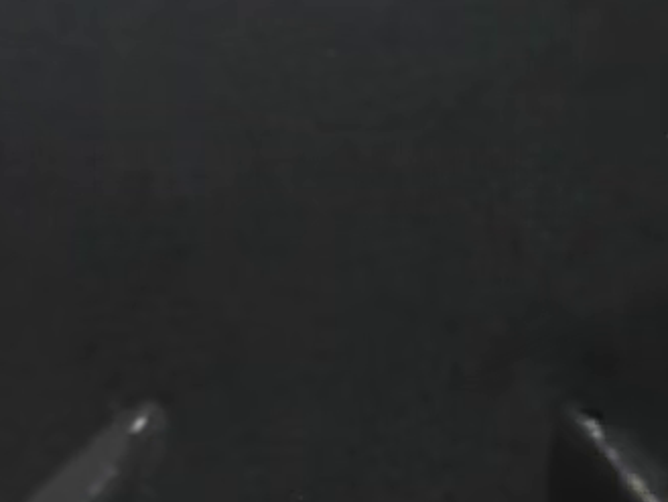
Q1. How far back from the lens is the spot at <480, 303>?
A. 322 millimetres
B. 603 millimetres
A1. A. 322 millimetres

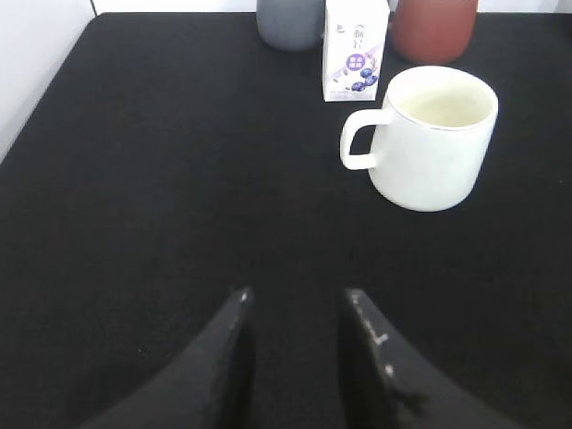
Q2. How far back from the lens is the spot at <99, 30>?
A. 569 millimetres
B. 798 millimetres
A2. A. 569 millimetres

